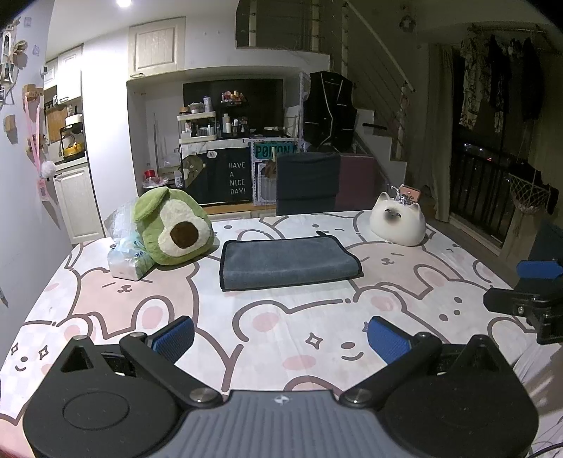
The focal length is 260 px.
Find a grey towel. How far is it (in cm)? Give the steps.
Pixel: (286, 262)
Opposite edges: (219, 267), (352, 254)
Size in the image = √((352 - 219)² + (267 - 254)²) = 134 px
True size ≈ 29.8 cm
Distance = focal length · true size / size in the image = 260 · 29.8 / 134 = 57.8 cm
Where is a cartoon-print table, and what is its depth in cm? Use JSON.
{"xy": [288, 338], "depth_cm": 41.0}
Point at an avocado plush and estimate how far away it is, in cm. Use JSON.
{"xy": [172, 227], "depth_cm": 55.5}
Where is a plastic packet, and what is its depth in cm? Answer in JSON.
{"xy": [128, 255], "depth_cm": 50.5}
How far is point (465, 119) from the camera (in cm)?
156.5
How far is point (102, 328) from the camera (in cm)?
39.6
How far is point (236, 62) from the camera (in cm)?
160.9
